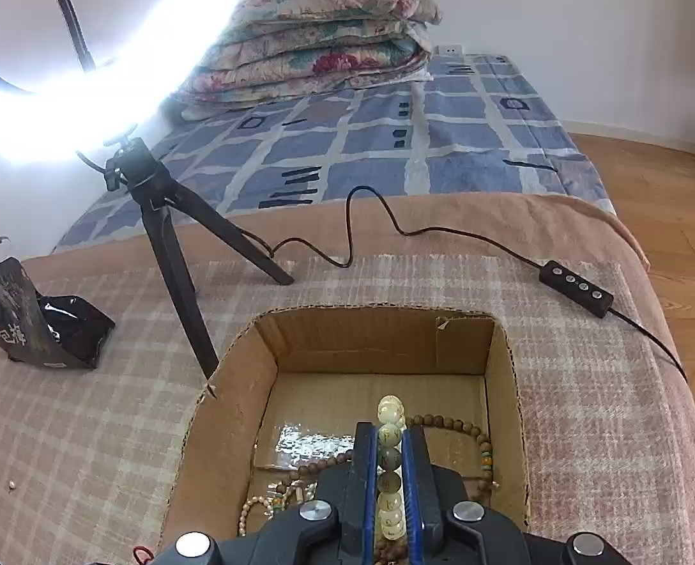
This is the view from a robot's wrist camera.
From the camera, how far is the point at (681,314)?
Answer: 62.1 centimetres, roughly.
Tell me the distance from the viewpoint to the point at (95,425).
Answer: About 29.6 centimetres from the camera.
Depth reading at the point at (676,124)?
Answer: It's 110.1 centimetres away.
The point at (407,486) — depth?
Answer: Looks like 8.7 centimetres.
